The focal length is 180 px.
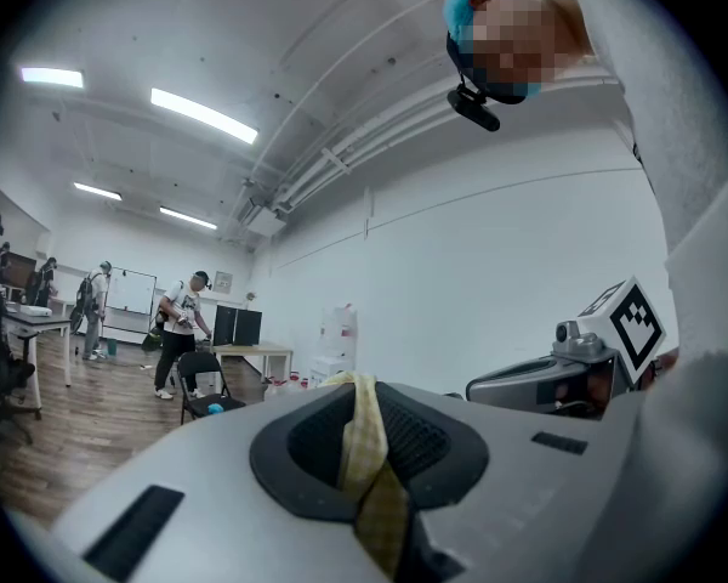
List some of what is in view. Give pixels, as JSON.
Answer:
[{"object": "cloth", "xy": [368, 454]}]

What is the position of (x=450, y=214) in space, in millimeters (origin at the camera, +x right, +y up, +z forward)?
(678, 605, 1302)

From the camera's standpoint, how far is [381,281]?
1.628 meters

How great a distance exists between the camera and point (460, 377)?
1.043 meters

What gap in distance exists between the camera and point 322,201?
106.05 inches

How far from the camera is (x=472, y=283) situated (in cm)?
111.7

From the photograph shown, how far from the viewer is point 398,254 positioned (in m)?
1.560

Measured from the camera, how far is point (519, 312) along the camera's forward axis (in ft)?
2.925

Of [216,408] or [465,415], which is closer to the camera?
[465,415]

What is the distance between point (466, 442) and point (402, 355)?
1392 mm

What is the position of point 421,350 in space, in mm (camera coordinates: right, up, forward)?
(419, -428, 1263)

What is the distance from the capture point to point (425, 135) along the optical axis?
1605 mm

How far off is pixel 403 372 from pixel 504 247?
3.724ft

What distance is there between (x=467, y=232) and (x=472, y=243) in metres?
0.095

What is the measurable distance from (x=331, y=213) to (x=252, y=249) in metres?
3.643

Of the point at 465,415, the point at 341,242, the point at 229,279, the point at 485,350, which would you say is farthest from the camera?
the point at 229,279

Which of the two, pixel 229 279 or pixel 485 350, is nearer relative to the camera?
pixel 485 350

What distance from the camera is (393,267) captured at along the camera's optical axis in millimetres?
1569
